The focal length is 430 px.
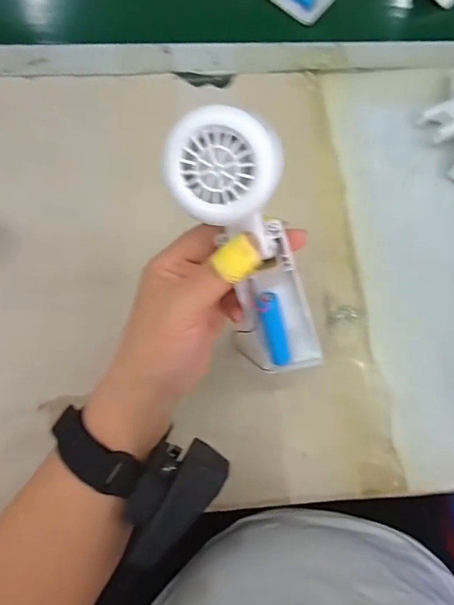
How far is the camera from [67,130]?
1.423ft

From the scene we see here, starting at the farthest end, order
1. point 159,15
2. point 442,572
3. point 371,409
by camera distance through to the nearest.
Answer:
point 159,15 > point 442,572 > point 371,409

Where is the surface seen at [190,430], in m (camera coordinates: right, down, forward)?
(-0.028, 0.099, 0.339)

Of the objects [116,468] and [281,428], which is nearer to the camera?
[116,468]

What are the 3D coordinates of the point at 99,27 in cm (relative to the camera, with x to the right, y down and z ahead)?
(-43.4, -93.8, 141.4)

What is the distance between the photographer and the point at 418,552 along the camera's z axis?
41.5 cm

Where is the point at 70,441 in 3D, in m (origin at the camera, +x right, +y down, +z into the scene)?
(-0.091, 0.081, 0.258)

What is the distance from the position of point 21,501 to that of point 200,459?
108mm

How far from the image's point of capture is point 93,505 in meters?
0.259

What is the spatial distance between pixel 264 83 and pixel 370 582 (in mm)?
464

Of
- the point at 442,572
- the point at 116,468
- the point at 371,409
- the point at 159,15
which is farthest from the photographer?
the point at 159,15

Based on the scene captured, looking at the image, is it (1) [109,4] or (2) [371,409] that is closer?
(2) [371,409]

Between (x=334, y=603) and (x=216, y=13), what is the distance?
149.3 cm

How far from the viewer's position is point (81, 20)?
4.615 feet

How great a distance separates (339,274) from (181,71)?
26.5 cm

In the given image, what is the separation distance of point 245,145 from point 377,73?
311 millimetres

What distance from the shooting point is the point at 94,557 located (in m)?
0.261

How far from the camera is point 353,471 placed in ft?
1.091

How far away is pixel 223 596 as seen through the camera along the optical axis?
36.0 cm

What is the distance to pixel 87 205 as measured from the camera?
0.457 meters

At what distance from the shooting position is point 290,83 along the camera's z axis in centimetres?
42.4

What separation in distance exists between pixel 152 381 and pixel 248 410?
127mm

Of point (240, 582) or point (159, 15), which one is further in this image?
point (159, 15)
